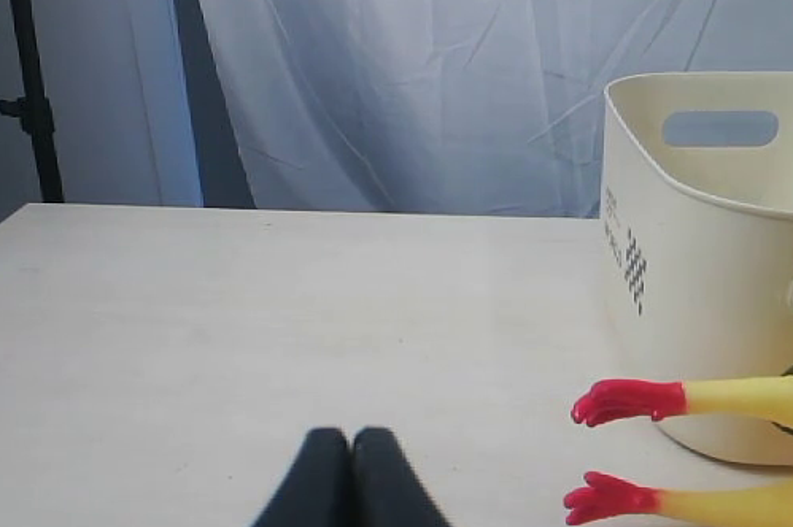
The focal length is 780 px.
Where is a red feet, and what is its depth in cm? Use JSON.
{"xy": [609, 496], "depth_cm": 34.4}
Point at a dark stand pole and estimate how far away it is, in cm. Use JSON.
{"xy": [34, 111], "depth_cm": 80.6}
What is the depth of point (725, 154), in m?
0.545
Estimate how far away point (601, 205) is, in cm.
51.0
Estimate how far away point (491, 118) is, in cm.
80.9
